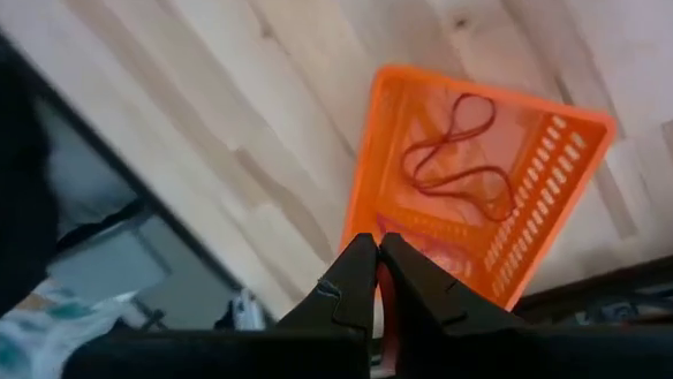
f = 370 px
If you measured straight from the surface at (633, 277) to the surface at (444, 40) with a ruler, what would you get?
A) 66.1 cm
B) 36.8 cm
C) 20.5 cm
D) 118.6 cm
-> C
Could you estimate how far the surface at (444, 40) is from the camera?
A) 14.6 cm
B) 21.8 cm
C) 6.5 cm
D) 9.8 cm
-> B
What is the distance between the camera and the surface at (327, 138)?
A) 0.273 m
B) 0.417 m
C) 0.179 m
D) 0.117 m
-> A
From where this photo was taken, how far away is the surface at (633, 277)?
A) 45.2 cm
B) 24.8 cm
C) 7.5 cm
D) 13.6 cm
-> B
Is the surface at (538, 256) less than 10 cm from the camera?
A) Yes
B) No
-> B
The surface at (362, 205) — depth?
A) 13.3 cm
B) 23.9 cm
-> B
